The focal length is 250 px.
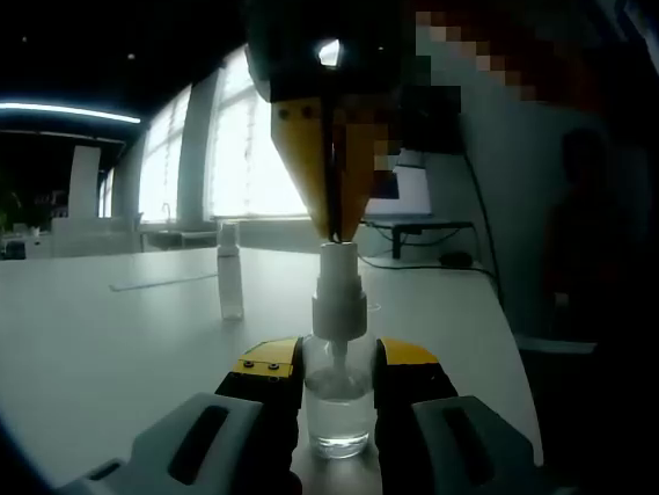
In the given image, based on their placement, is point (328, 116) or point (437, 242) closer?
point (328, 116)

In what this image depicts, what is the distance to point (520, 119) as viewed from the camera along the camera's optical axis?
739 millimetres

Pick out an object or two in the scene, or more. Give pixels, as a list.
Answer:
- worktop (89, 348)

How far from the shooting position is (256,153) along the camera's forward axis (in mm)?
1700

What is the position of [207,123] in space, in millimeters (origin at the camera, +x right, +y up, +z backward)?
(-1189, 1197, -1972)

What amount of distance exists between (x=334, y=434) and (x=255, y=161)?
1.861 m

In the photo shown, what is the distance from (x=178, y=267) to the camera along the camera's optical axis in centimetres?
57.7

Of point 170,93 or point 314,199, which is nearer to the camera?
point 314,199

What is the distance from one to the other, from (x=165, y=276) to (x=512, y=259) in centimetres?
121.8

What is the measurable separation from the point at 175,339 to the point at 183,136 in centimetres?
284.7

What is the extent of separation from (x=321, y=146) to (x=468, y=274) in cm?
55.5

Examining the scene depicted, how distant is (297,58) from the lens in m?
0.080

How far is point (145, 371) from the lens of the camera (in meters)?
0.149

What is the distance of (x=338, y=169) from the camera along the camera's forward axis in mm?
91

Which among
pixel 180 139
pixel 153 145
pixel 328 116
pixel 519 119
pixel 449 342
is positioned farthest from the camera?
pixel 153 145

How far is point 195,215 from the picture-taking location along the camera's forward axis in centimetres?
213.1

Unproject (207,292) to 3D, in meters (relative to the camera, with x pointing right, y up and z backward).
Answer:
(-0.220, -0.084, -0.404)

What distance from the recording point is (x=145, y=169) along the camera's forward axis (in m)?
2.912
